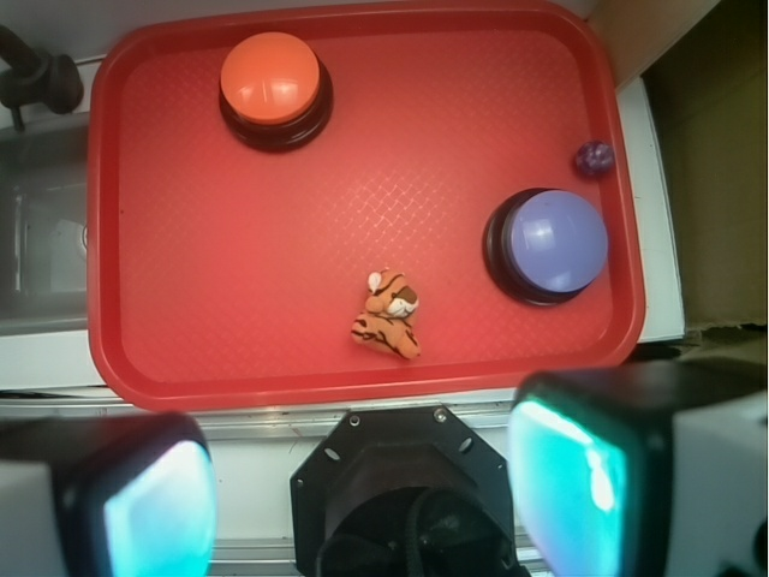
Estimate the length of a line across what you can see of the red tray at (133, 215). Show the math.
Physical size ~ 40.3 cm
Edges: (87, 221), (628, 183)
Size in pixels = sqrt((628 - 87)**2 + (221 - 183)**2) = 542 px
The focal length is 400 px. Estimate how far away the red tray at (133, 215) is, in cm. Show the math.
Distance = focal length * physical size / size in pixels = 400 * 40.3 / 542 = 29.7 cm
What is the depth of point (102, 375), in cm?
26.7
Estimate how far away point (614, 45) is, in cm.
29.0
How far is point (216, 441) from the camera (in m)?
0.280
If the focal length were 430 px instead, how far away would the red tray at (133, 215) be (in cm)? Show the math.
Distance = focal length * physical size / size in pixels = 430 * 40.3 / 542 = 32.0 cm
